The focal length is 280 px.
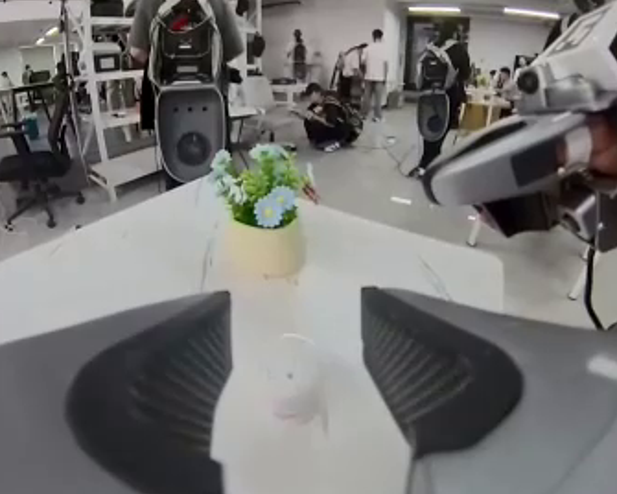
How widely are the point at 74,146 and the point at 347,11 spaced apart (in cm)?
507.3

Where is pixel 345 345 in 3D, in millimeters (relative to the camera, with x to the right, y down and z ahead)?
(43, 117, 336)

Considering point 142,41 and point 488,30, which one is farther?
point 488,30

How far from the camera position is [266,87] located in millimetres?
2821

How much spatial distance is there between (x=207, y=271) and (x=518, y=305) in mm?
1568

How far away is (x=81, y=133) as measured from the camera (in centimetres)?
187.2

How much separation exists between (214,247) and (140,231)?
0.525 feet

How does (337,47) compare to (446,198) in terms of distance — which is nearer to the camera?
(446,198)

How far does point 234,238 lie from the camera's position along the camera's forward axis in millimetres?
408

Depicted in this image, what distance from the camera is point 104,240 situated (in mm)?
448

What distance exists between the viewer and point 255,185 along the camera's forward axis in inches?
14.82

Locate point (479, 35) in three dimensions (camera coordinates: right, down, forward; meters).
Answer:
(3.858, -4.163, 4.243)

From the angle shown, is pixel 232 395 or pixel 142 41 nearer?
pixel 232 395

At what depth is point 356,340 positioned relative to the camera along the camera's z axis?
34.3 centimetres

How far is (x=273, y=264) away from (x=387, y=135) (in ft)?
13.332

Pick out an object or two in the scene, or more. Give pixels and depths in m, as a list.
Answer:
- container [293,375]: 0.304 m

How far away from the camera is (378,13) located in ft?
12.639

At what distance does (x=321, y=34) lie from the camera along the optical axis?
4.240 metres
